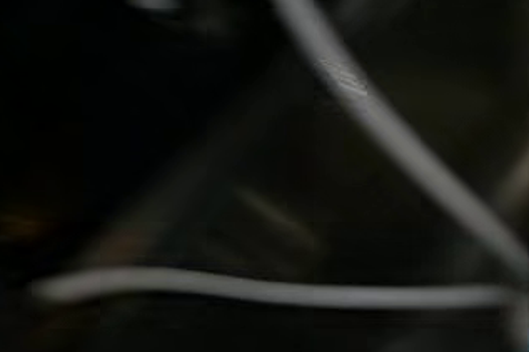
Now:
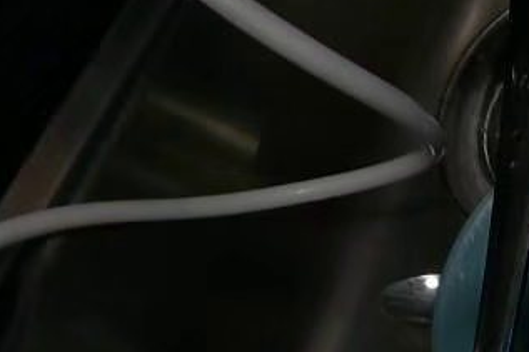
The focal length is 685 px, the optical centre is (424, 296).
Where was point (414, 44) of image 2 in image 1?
[481, 177]
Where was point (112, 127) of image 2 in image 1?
[208, 204]
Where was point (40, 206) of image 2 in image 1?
[126, 264]
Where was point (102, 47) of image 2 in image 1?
[216, 130]
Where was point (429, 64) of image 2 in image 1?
[491, 197]
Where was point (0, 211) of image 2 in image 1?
[88, 262]
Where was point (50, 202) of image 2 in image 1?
[136, 263]
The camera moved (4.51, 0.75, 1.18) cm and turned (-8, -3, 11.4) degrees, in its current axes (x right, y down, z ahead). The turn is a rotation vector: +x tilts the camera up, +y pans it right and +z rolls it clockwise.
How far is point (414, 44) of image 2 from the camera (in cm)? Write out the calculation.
In image 1: (481, 177)
Lens distortion: small
Corrected for the turn = (481, 177) rotated by (8, 3, -11.4) degrees = (484, 62)
Parallax in x = 484 - 414 = 70 px
Pixels from centre = 484 - 424 = 60 px
Depth = (focal length * move right - pixels from centre * move ahead) / parallax = (685 * 4.51 - 60 * 1.18) / 70 = (3089.35 - 70.8) / 70 = 3018.55 / 70 = 43.1 cm
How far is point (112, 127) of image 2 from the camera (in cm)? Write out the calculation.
In image 1: (208, 204)
Lens distortion: small
Corrected for the turn = (208, 204) rotated by (8, 3, -11.4) degrees = (218, 149)
Parallax in x = 218 - 112 = 106 px
Pixels from centre = 218 - 424 = -206 px
Depth = (focal length * move right - pixels from centre * move ahead) / parallax = (685 * 4.51 - (-206) * 1.18) / 106 = (3089.35 - (-243.08)) / 106 = 3332.43 / 106 = 31.4 cm
